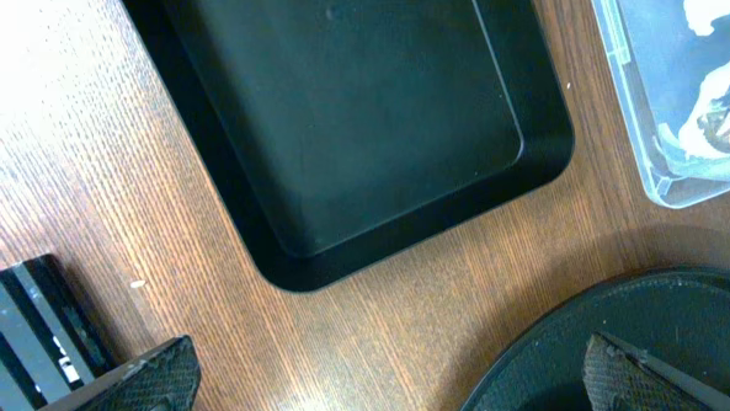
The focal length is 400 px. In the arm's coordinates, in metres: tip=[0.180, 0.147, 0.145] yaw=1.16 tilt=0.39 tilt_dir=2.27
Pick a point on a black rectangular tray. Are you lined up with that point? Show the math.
Black rectangular tray: at (371, 105)
Where the gripper would land: (350, 244)
Offset right in the image ≈ 0.013 m
Offset up in the image ≈ 0.083 m
Image right, in the arm's axes = (cos(yaw), sin(yaw)) = (cos(1.16), sin(1.16)) = (0.399, 0.917)
Image up, in the arm's axes = (-sin(yaw), cos(yaw)) = (-0.917, 0.399)
Move = offset right * image right + offset up * image up = 0.013 * (0.399, 0.917) + 0.083 * (-0.917, 0.399) = (-0.071, 0.045) m
Goal = tip + move = (0.180, 0.147) + (-0.071, 0.045) = (0.109, 0.192) m
Distance to move = sqrt((-0.071)^2 + 0.045^2) = 0.084 m
Lined up (within 0.02 m)? 0.084 >= 0.02, so no
